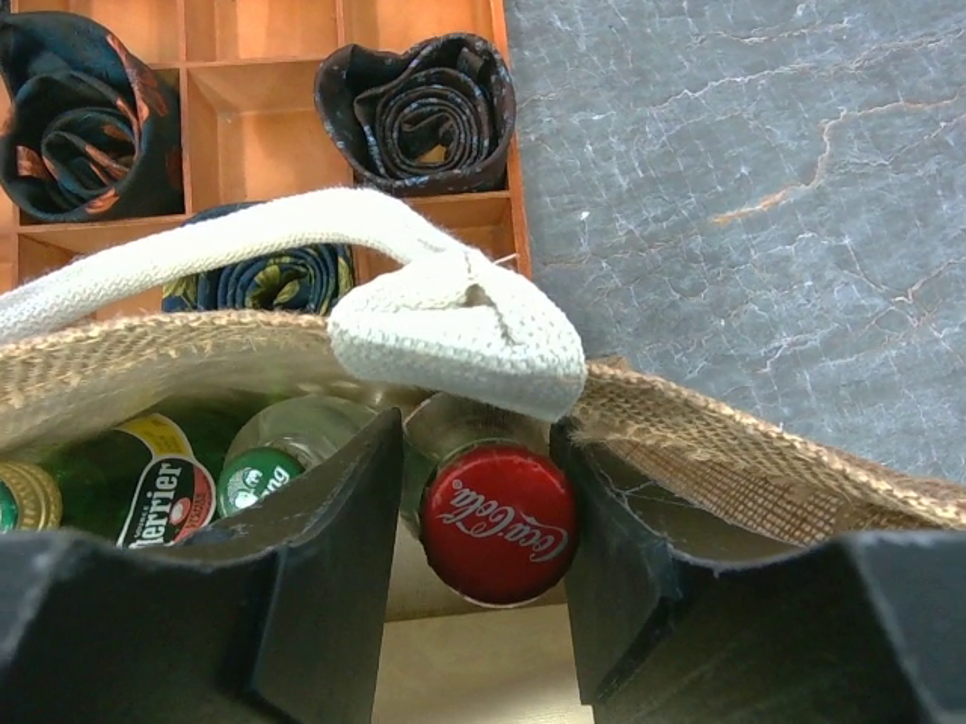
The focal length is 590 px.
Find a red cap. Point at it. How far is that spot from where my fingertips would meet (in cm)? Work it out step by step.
Where the fingertips would meet: at (475, 430), depth ≈ 14.9 cm
Red cap: at (498, 516), depth ≈ 9.8 cm
Forward = object depth - fingertip depth = 9.8 - 14.9 = -5.1 cm
Right of the fingertips ≈ 0.4 cm
Down from the fingertips ≈ 0.9 cm
Total distance = √(forward² + right² + down²) = √((-5.1)² + 0.4² + 0.9²) = 5.2 cm
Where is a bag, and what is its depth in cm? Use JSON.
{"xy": [450, 323], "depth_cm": 8.9}
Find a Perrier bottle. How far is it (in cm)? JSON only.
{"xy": [132, 483], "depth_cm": 19.6}
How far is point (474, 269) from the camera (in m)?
0.098
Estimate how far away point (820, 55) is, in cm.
38.3
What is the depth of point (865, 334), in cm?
36.3
